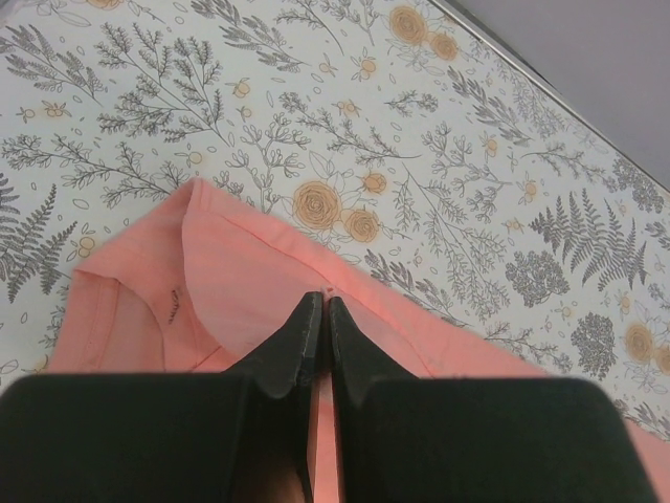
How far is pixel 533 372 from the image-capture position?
0.361 m

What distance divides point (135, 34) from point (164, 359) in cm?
23.7

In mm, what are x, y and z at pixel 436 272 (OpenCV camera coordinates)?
(92, 15, 347)

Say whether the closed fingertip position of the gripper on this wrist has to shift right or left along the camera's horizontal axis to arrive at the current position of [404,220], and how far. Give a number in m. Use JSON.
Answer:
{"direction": "right", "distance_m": 0.067}

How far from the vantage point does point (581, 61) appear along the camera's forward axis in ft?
1.306

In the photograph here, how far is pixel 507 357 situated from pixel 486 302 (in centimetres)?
5.1

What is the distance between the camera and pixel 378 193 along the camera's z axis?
341 mm

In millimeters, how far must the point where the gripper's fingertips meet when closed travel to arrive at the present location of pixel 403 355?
189

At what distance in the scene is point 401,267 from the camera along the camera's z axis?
338 mm

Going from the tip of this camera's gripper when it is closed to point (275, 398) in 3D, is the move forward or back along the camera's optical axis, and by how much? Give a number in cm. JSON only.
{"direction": "back", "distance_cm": 10.8}

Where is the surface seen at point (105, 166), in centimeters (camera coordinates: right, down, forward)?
(-15.2, -6.1, 28.0)

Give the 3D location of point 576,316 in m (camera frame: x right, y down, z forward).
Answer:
(0.238, 0.059, 0.388)

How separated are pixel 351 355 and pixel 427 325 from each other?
25.9 centimetres

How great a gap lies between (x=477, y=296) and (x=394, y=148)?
0.147 metres

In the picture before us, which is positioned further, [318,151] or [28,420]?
[318,151]

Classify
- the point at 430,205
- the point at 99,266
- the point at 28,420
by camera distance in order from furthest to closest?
the point at 430,205, the point at 99,266, the point at 28,420

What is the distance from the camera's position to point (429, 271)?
0.345 meters

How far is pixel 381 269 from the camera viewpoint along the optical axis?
33.2 cm

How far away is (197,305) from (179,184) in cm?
9.1

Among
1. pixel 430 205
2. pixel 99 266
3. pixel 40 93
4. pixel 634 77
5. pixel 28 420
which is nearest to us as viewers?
pixel 28 420

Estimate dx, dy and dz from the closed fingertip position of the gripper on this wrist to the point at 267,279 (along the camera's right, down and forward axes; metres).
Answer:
(-0.040, -0.002, 0.135)

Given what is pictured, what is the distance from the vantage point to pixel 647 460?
381 mm

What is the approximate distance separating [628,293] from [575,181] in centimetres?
12.7

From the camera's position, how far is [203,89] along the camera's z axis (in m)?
0.309

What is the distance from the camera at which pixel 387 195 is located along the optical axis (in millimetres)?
344

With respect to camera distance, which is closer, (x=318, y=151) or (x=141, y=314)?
(x=141, y=314)

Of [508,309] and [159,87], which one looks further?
[508,309]
